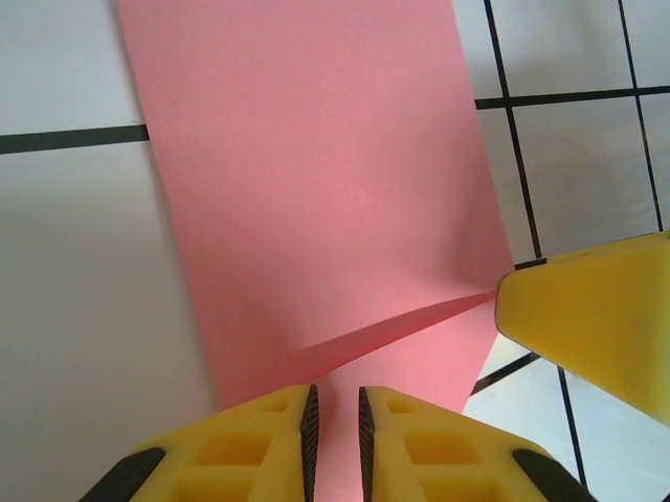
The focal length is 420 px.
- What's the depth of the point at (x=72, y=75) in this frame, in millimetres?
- 95 mm.
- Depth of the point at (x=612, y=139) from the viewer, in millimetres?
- 197 mm.
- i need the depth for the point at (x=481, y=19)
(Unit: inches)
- 6 in.
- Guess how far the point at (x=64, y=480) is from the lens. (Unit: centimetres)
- 9 cm.
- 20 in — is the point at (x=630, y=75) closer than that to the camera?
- Yep.
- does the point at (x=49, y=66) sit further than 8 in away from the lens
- Nope.
